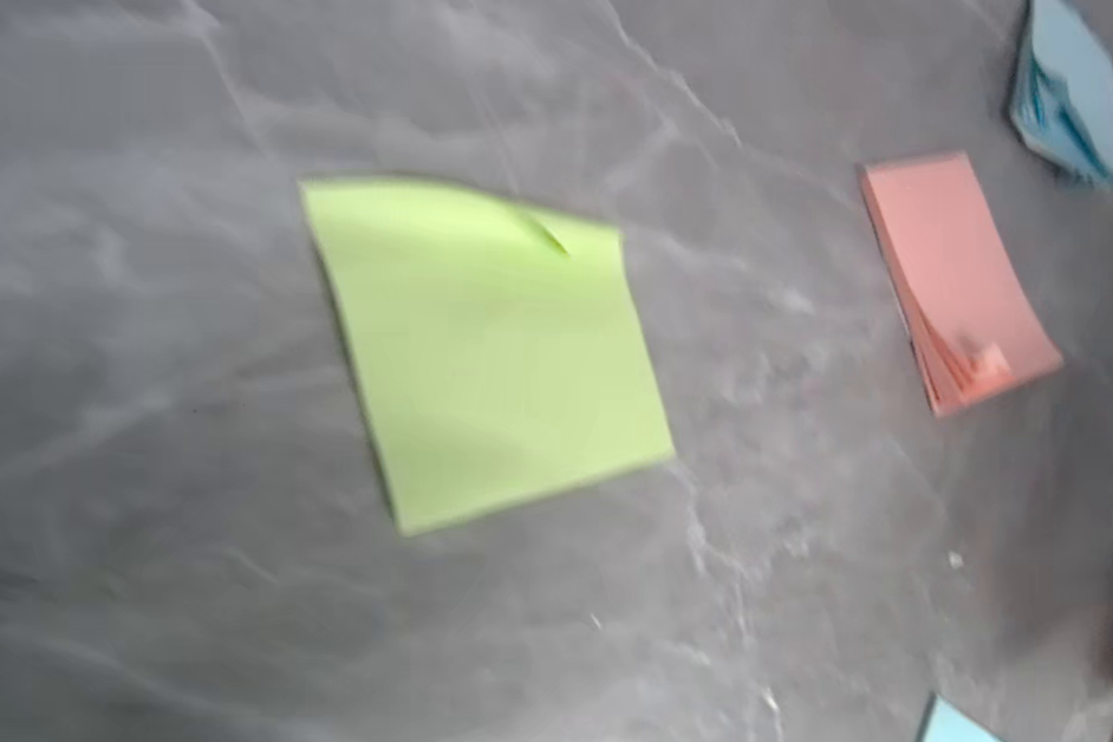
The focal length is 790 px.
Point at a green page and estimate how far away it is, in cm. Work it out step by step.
Pixel: (513, 408)
Edges: (452, 186), (541, 496)
Size in the image = sqrt((541 - 452)**2 + (496 - 186)**2) = 323 px
Physical size ~ 7.3 cm
Depth = focal length * physical size / size in the image = 790 * 7.3 / 323 = 17.9 cm
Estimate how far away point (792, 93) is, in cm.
24.9
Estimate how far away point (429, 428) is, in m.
0.179
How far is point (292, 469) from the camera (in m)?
0.165
